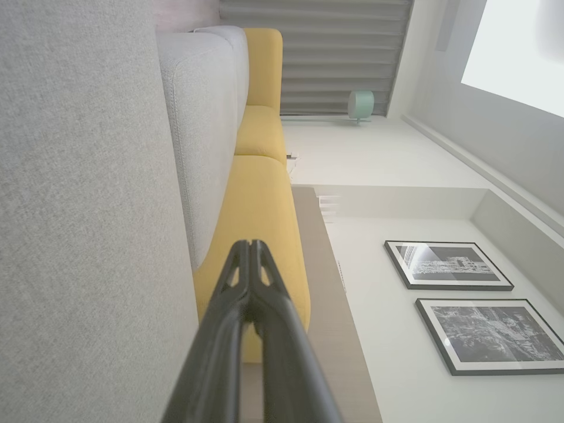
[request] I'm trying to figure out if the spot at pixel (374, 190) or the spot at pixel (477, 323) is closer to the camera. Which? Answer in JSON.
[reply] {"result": "spot at pixel (477, 323)"}
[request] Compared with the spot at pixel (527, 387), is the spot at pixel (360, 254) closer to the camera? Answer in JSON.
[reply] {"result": false}
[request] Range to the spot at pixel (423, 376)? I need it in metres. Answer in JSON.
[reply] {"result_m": 1.25}
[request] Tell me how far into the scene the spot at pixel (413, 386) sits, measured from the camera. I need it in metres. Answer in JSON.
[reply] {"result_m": 1.20}
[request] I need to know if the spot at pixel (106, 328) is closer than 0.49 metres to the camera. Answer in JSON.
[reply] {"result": true}
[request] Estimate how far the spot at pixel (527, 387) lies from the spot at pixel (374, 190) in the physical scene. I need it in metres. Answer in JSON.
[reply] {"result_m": 1.36}
